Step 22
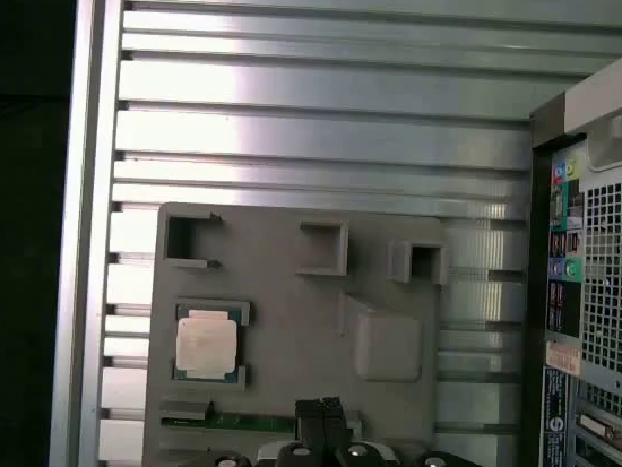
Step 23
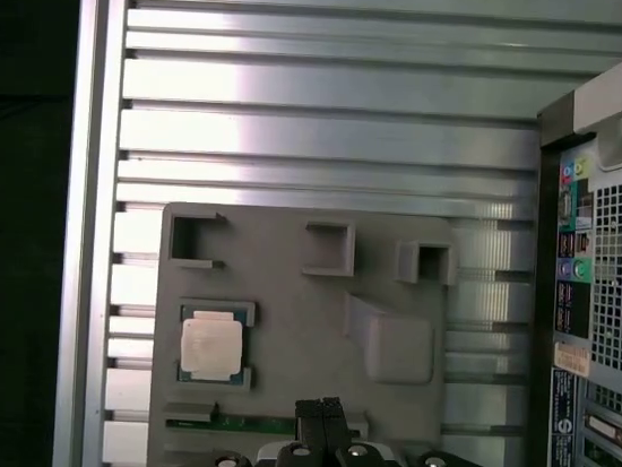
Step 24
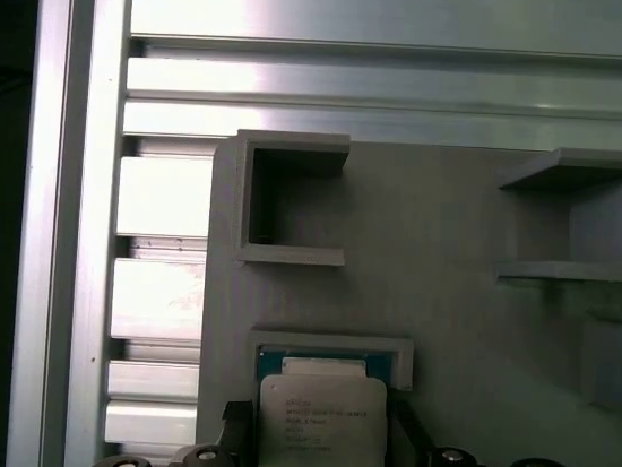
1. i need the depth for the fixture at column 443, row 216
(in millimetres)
The depth of the fixture at column 443, row 216 is 170 mm.
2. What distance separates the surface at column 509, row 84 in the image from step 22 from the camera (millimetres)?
The surface at column 509, row 84 in the image from step 22 sits 362 mm from the camera.
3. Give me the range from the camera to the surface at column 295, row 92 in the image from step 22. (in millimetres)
Along the camera's viewing axis, the surface at column 295, row 92 in the image from step 22 is 354 mm out.
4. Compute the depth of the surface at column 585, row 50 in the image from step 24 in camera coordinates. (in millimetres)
The estimated depth of the surface at column 585, row 50 in the image from step 24 from the camera is 183 mm.
